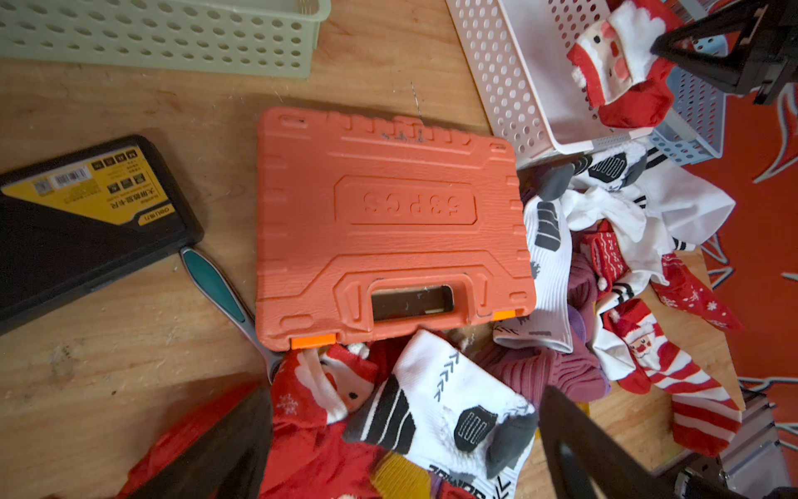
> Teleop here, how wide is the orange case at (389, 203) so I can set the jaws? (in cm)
25.5 centimetres.
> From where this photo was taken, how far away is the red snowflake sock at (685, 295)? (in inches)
16.4 inches.
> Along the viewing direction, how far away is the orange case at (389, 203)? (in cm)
25.2 centimetres.
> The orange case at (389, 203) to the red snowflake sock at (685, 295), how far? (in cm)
47.5 centimetres.
